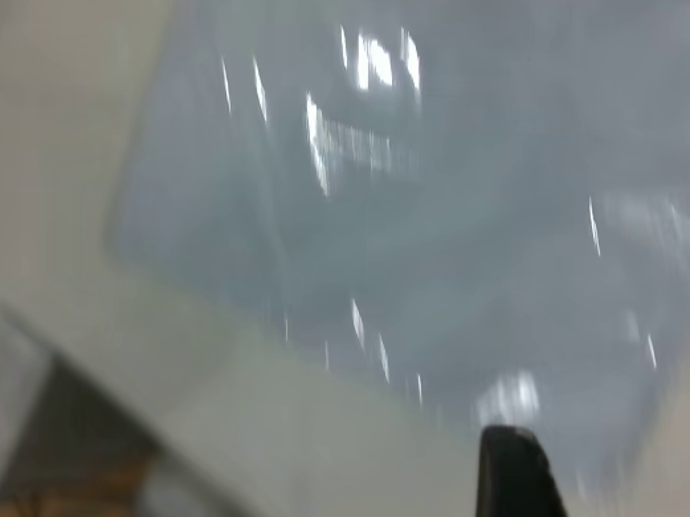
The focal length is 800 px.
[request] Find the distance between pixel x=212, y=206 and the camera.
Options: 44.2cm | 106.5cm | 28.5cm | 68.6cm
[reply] 44.2cm
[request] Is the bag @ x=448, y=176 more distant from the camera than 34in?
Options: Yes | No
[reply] No
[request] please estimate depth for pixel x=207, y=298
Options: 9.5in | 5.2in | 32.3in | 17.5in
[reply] 17.5in
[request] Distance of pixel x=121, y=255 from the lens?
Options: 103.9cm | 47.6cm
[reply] 47.6cm
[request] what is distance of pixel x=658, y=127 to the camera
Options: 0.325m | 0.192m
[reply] 0.325m
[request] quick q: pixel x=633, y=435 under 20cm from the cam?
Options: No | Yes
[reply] No
